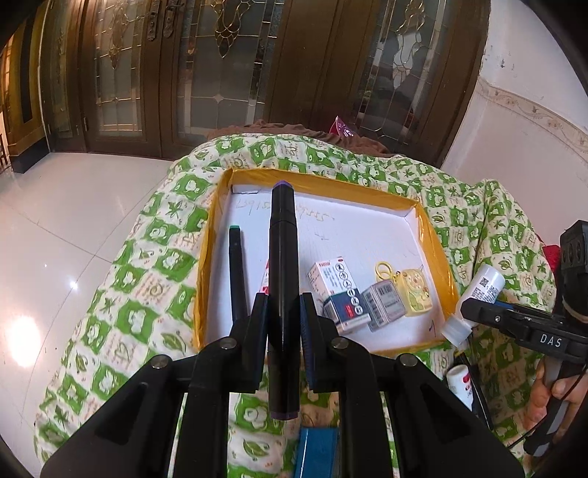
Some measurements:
For point [437, 186] versus point [236, 425], the deeper object is point [437, 186].
For point [393, 211] versus point [290, 396], the deeper object is point [393, 211].
For point [321, 161] versus point [119, 106], the deeper object is point [119, 106].
A string stretched from point [437, 186] to point [119, 106] would measure 1744 millimetres.
Between point [290, 396] and point [321, 161], the distance is 310 millimetres.
